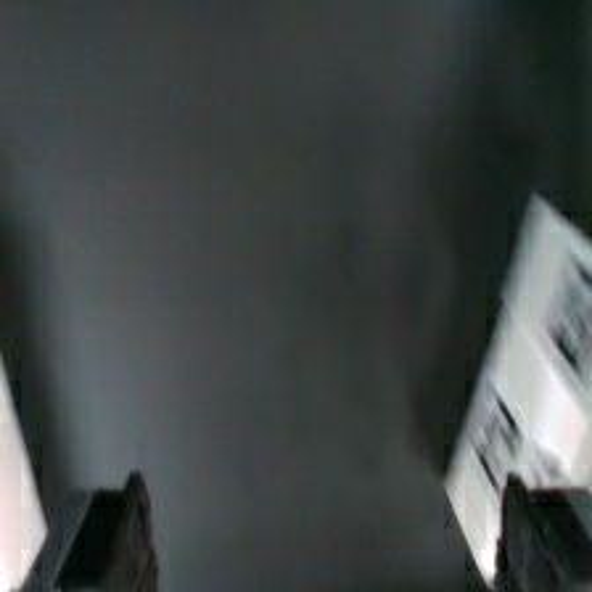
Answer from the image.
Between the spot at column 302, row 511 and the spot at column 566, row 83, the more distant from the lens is the spot at column 302, row 511.
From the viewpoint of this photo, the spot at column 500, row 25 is 7 inches away.
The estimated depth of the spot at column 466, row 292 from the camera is 7 inches.
